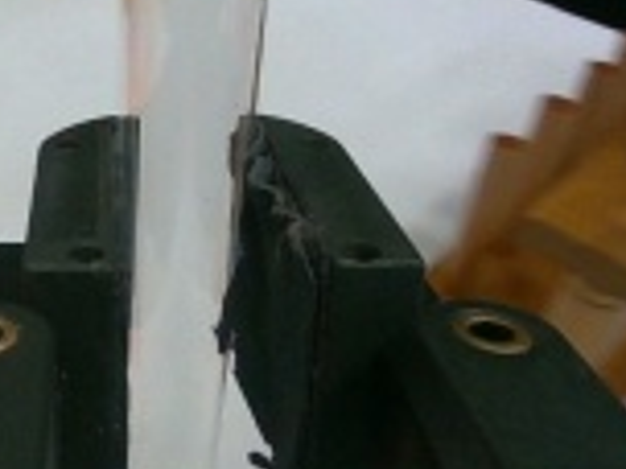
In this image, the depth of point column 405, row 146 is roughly 15.1 inches.
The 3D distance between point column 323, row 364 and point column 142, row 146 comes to 0.9 inches.
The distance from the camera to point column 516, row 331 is 3.1 inches.
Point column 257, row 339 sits 3.6 inches from the camera.
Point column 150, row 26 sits 2.7 inches from the camera.
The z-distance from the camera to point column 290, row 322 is 3.3 inches.
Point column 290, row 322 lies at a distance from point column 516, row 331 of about 0.7 inches.
